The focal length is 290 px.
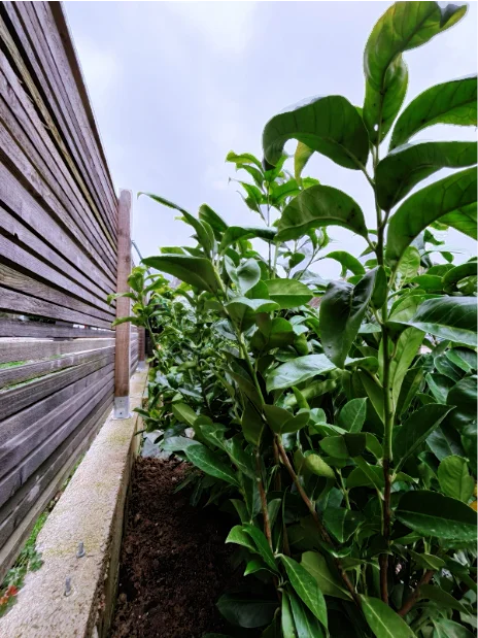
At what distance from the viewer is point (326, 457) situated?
1.73ft

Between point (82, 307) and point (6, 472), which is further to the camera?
point (82, 307)

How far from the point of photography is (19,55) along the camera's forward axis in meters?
1.01

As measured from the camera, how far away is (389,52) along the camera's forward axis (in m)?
0.32

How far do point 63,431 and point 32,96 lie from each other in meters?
1.44

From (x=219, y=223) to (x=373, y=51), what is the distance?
36 cm

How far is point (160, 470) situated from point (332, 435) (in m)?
1.59

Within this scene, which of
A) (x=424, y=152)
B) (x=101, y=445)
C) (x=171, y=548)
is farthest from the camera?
(x=101, y=445)

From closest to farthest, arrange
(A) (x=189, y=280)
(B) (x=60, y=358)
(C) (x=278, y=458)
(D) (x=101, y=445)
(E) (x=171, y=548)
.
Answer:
(A) (x=189, y=280) < (C) (x=278, y=458) < (E) (x=171, y=548) < (B) (x=60, y=358) < (D) (x=101, y=445)

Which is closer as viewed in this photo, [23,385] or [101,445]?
[23,385]

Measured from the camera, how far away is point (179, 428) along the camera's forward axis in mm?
1156

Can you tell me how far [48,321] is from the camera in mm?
1432

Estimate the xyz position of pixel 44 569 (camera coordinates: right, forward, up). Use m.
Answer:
(-0.58, 0.86, -0.74)

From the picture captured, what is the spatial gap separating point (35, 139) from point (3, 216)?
0.46m

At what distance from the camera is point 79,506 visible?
3.74ft

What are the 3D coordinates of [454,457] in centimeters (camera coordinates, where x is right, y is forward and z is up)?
(34, 46, -22)

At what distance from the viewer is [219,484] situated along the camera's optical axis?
0.95 m

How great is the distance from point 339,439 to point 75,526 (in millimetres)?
1096

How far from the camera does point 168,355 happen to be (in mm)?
1786

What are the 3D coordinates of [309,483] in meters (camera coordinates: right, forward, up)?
(0.14, 0.59, -0.33)

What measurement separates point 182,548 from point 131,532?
29cm

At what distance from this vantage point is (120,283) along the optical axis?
266 centimetres

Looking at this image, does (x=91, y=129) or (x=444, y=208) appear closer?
(x=444, y=208)
